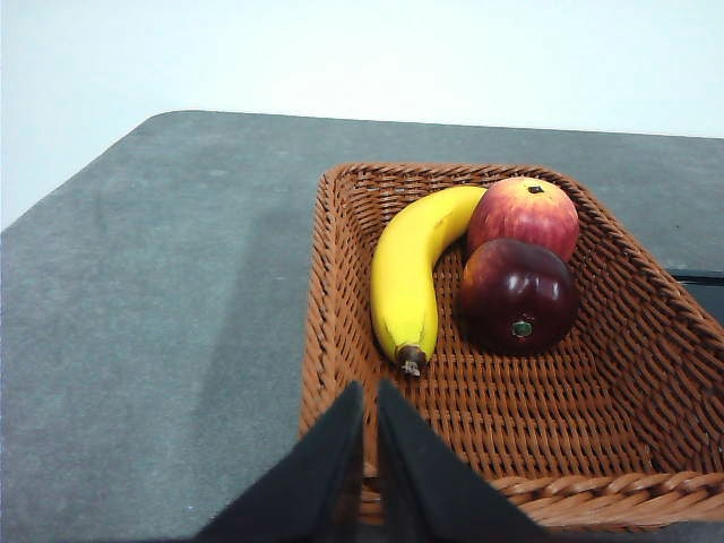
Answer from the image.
With the banana as the fixed target, is the wicker basket at 600,430 moved down or up in the image? Up
Does the wicker basket at 600,430 have to move left or right to be centred horizontally in the picture? Left
Moving the banana toward the red-orange apple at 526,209: is that a move to the left or to the right in this view? Right
Which direction on screen, down or up, brings the wicker basket at 600,430 to the red-orange apple? Up
is the dark purple fruit at 518,294 less than 4 cm across
Write 1 for yes and 0 for no. 0
which way does the wicker basket at 600,430 move in the image to get to the dark purple fruit at 518,294, up or down? Up
For the dark purple fruit at 518,294 to end up horizontally centred in the image, which way sideways does it need to move? Left
